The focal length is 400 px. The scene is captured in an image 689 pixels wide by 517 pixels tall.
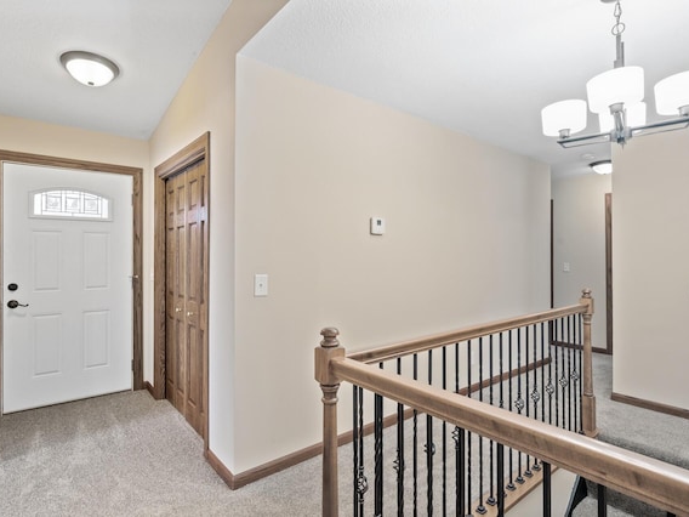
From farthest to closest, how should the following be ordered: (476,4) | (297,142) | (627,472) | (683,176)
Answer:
1. (683,176)
2. (297,142)
3. (476,4)
4. (627,472)

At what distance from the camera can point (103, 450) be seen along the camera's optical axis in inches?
101

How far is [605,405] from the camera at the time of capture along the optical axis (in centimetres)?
338

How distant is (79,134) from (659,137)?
4771mm

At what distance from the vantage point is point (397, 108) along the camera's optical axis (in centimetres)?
300

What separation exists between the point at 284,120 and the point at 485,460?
2.42 meters

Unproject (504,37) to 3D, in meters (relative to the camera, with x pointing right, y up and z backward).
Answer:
(0.82, 1.13, -2.05)

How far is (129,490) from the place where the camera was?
85.0 inches

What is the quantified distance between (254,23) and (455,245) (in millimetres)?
2301

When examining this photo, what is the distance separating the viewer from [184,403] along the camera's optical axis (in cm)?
304

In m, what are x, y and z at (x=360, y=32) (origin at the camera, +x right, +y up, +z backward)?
(0.08, 1.13, -2.01)

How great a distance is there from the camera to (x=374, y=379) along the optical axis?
48.3 inches

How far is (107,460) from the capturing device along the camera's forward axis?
96.8 inches

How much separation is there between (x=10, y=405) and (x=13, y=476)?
3.66 feet

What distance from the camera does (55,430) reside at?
113 inches

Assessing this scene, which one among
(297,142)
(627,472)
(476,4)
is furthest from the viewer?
(297,142)

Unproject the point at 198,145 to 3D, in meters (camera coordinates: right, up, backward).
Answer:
(-0.93, 0.72, -2.60)

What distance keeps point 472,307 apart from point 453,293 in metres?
0.33

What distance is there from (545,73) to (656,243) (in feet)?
6.24

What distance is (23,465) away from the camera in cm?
241

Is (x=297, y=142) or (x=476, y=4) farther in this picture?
(x=297, y=142)

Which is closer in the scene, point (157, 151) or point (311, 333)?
point (311, 333)
